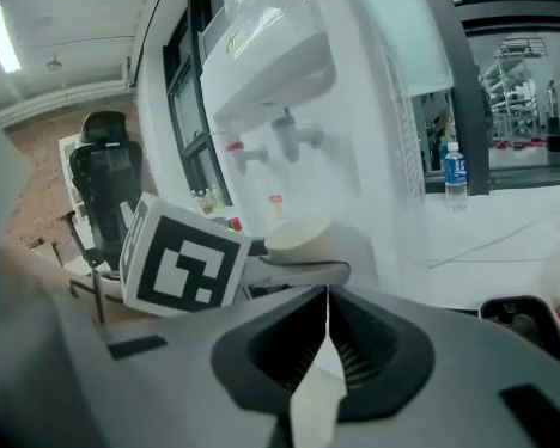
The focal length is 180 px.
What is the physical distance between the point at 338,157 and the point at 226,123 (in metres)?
0.201

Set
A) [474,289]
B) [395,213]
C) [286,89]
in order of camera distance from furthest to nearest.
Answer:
[474,289] > [286,89] > [395,213]

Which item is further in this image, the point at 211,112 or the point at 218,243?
the point at 211,112

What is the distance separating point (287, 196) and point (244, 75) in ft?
0.573

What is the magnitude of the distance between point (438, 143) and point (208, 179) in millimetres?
2143

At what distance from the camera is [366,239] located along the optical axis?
0.196 meters

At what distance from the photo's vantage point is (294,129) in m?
0.163

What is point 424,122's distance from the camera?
555 millimetres

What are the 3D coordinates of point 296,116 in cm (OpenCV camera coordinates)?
(1.5, -12.9, 19.5)

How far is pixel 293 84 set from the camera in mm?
170

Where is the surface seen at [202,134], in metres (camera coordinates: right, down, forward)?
(-0.726, -0.774, 1.510)

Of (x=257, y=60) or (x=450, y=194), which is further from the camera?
(x=450, y=194)

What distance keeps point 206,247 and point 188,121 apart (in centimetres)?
217.1

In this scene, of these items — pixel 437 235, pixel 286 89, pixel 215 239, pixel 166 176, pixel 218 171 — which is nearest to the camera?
pixel 215 239

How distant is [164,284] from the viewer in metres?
0.106

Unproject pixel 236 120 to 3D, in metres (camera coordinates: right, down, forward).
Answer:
(-0.075, -0.159, 0.260)

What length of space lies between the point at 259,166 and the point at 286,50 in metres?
0.179

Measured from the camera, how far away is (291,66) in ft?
0.480

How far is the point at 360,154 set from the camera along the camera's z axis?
0.137 meters

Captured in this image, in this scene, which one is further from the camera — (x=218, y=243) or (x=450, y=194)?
(x=450, y=194)

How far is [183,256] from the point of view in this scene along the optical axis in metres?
0.108

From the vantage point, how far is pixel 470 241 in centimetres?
29.1

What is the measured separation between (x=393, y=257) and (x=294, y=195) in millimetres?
155
